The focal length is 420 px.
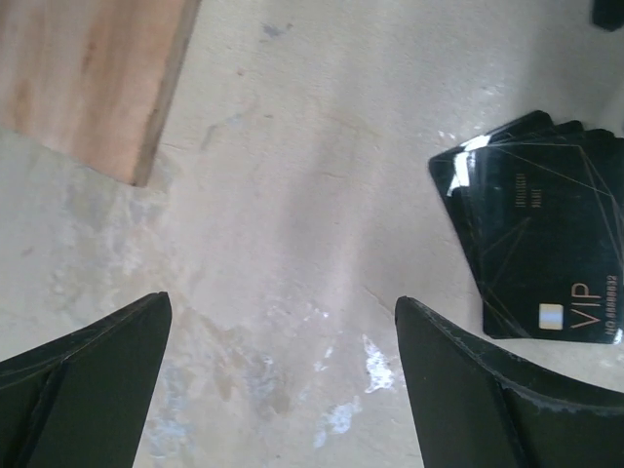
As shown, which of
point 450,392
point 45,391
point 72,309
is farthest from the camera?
point 72,309

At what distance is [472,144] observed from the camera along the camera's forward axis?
196 mm

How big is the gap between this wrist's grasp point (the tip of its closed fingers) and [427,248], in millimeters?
94

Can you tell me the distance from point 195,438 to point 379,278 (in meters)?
0.160

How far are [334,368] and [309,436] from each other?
4.5 centimetres

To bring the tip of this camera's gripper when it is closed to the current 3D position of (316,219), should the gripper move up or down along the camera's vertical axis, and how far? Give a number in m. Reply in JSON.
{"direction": "up", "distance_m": 0.033}

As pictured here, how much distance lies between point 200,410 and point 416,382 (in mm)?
185

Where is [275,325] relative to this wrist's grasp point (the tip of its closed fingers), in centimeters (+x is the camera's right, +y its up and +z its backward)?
(-1.0, -2.7, -9.2)

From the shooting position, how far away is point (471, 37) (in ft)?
0.648

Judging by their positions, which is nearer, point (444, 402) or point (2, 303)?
point (444, 402)

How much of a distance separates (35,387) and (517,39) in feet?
0.716

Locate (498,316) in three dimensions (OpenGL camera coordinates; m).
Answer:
(0.084, -0.037, -0.190)

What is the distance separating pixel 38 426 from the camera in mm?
72

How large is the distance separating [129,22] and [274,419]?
25.1 cm

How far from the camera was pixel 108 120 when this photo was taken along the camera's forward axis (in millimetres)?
256

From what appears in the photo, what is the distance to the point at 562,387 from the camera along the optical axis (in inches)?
2.96

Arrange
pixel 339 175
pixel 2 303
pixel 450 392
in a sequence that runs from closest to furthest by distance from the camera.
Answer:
pixel 450 392
pixel 339 175
pixel 2 303

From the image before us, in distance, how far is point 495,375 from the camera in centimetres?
8.1

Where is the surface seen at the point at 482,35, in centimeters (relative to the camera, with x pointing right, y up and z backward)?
(7.9, 9.2, -19.6)

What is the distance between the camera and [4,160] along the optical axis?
308 millimetres

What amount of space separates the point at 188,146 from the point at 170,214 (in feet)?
0.142

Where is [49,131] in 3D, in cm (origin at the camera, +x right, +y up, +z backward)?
(-17.5, 6.8, -27.3)

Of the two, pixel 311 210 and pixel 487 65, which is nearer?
pixel 487 65

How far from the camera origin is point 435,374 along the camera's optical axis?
0.345 feet

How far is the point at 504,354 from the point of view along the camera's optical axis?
9.5 cm

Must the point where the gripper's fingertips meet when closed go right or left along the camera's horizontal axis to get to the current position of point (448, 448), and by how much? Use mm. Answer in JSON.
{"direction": "right", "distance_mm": 43}

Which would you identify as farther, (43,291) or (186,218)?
(43,291)
